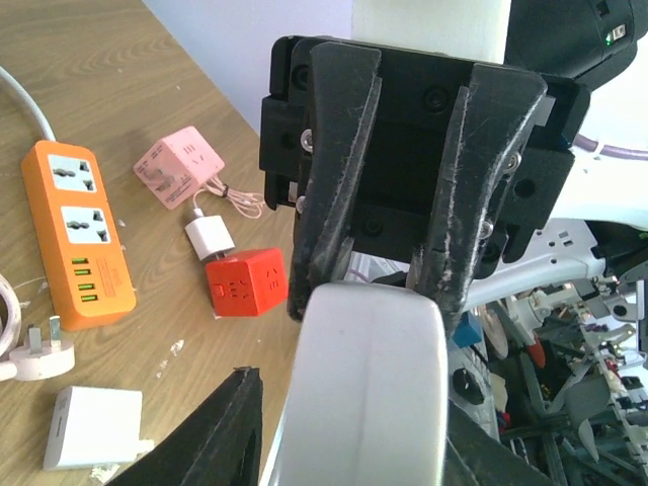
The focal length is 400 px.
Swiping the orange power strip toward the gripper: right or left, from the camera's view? right
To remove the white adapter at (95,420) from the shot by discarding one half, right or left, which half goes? left
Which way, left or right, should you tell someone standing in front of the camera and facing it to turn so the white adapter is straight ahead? right
